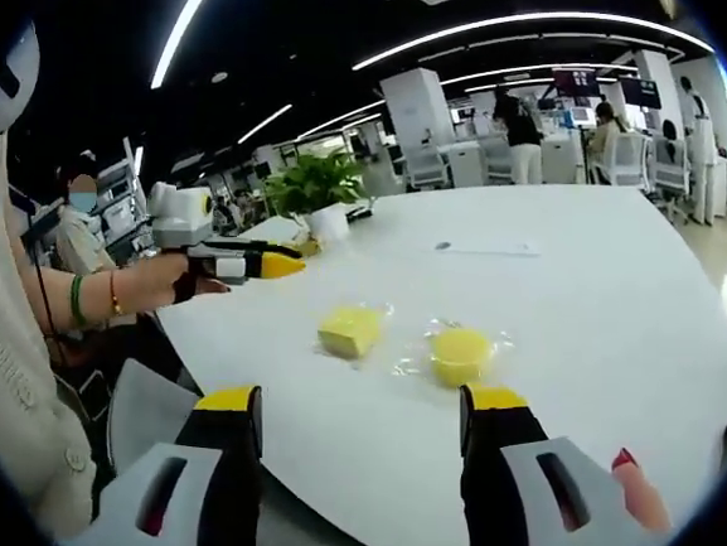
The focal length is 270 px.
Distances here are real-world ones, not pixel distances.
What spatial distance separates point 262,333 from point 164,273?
1.078 feet

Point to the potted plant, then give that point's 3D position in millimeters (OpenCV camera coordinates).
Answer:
[313, 182], at (-162, -294, 815)

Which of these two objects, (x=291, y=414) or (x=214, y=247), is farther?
(x=291, y=414)

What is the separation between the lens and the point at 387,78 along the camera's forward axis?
472.8cm

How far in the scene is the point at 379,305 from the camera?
507 mm

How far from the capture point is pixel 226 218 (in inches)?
216.94

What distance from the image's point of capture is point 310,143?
5.369 m

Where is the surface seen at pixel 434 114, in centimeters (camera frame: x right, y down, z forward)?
(149.0, -332.6, 472.7)

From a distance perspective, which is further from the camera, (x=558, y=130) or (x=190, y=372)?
(x=558, y=130)

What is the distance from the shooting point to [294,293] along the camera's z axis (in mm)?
672

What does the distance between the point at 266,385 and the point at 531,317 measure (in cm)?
43.6

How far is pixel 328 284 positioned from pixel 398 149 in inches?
218.07

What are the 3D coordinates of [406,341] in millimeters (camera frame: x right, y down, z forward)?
(66, 105, 399)

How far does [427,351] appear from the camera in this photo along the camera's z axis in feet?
1.205

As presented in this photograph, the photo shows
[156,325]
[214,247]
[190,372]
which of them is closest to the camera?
[214,247]

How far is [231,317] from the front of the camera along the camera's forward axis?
26.09 inches

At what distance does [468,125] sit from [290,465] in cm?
612.7

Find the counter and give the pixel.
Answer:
(609, 290)

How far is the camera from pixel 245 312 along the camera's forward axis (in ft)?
2.171
